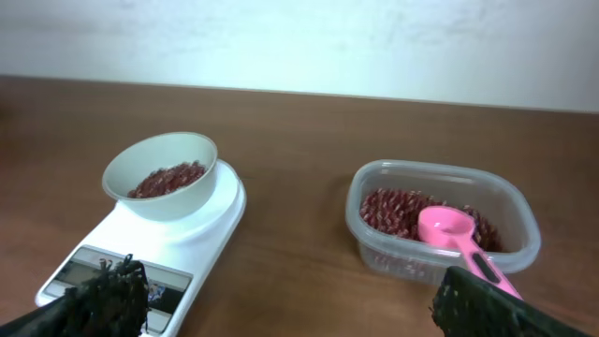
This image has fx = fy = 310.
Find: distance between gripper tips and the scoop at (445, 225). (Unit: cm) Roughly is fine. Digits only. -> 24
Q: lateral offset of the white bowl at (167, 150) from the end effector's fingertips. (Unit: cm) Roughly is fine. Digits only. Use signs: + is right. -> -17
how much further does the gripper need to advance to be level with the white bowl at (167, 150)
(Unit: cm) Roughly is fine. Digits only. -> 29
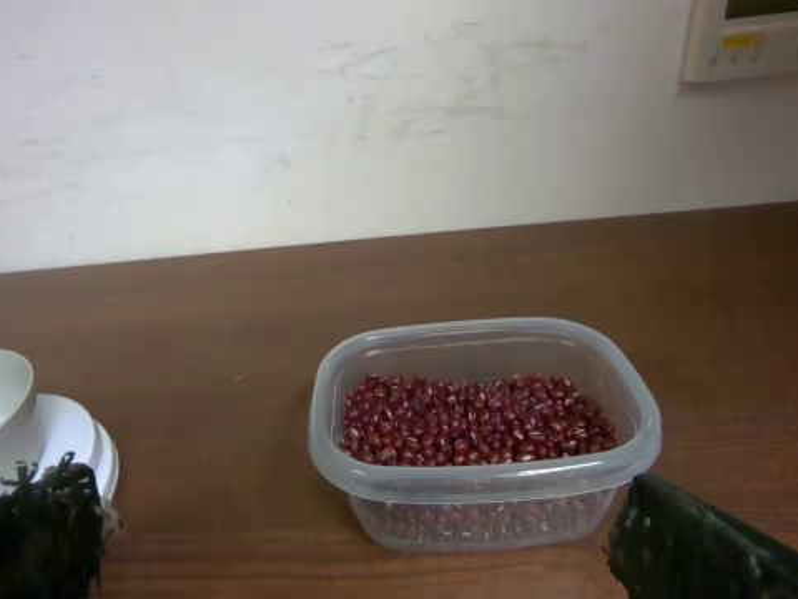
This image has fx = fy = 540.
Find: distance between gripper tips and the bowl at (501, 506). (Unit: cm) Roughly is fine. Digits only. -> 16
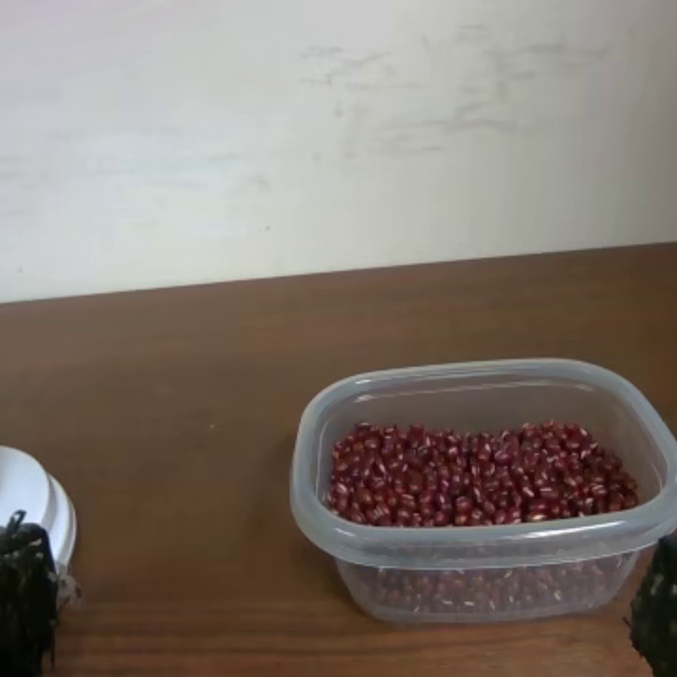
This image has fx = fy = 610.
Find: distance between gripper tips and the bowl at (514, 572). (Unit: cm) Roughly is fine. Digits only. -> 16
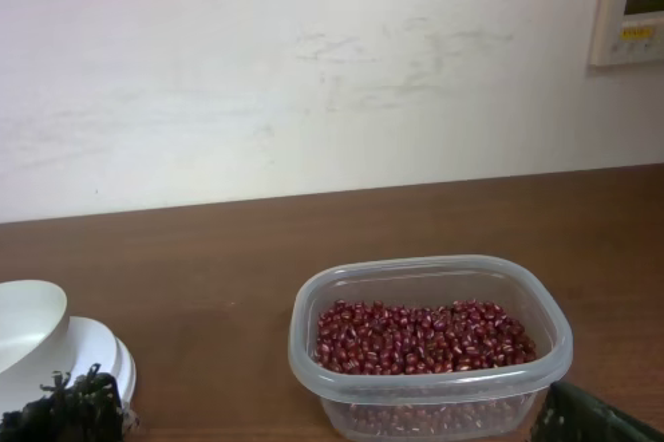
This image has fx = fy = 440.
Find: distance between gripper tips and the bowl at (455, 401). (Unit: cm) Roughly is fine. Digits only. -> 14
